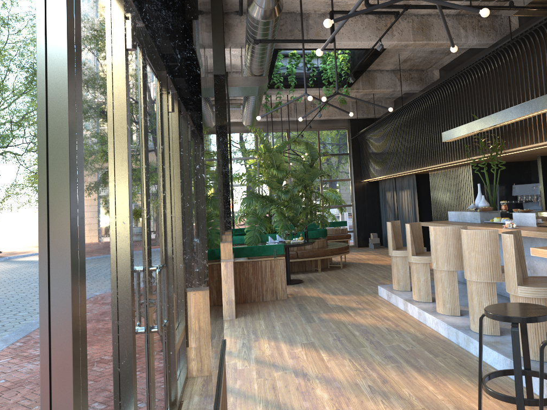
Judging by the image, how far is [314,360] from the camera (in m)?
4.56

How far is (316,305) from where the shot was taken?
6926 mm

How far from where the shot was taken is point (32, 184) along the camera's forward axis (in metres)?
1.35

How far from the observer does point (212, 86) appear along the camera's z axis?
2.43 meters

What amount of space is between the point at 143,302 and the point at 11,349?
390mm

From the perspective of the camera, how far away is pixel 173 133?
5.09 feet

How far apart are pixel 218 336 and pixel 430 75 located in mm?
10298

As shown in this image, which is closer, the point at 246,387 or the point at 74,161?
the point at 74,161

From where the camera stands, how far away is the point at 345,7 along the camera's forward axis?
7.14m

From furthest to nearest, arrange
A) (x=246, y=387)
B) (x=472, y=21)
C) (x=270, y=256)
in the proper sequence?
1. (x=270, y=256)
2. (x=472, y=21)
3. (x=246, y=387)

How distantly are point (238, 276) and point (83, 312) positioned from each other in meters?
6.03

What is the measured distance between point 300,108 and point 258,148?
5.99ft

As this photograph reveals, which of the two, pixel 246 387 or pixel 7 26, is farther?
pixel 246 387

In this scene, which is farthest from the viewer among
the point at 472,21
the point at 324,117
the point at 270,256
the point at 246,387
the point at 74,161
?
the point at 324,117

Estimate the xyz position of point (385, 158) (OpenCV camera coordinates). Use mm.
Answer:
(2942, -1222, 12354)

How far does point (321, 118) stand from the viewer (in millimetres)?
14255

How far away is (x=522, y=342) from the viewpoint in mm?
3224

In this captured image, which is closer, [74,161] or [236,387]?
[74,161]

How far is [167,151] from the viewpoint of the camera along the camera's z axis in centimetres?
155

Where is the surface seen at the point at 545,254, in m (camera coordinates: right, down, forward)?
(1.85, 0.34, 3.13)

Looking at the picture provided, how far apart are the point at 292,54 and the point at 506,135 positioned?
510cm

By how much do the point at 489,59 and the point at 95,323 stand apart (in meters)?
6.87

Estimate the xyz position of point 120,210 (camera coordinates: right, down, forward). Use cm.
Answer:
(-47, 1, 154)
